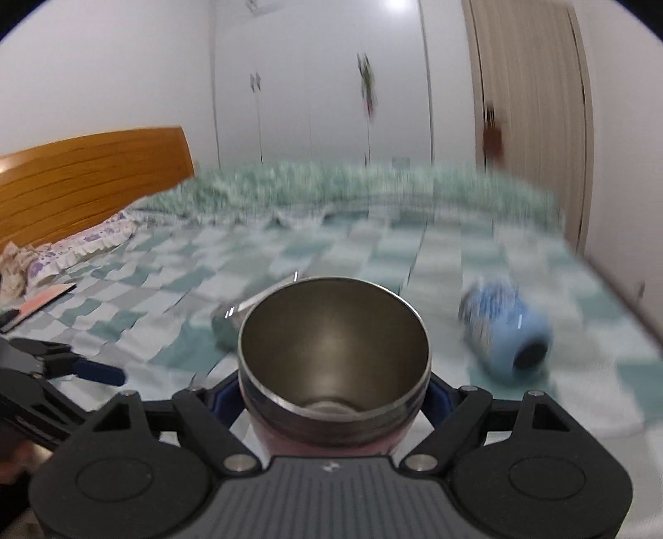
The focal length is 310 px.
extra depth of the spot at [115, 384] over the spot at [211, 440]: 16.9 cm.
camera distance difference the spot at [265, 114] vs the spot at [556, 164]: 48.1 cm.
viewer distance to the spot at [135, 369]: 32.1 cm.
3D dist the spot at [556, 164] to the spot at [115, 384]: 242.6 cm.
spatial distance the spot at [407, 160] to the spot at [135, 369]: 206.0 cm.
